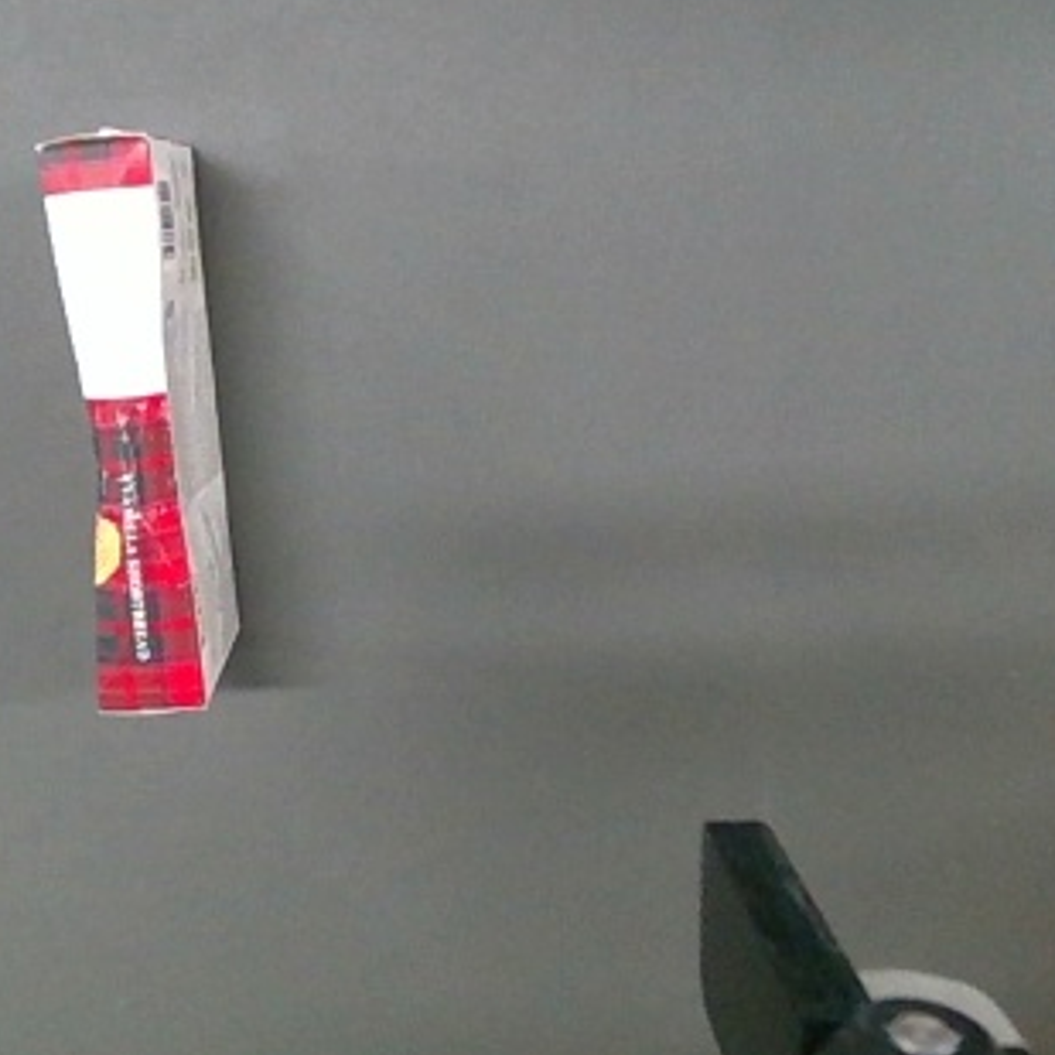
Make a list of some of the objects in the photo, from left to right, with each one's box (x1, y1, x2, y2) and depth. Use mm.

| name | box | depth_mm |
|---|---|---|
| red white box | [38, 130, 239, 714] | 444 |
| white plastic object | [860, 970, 1028, 1048] | 570 |

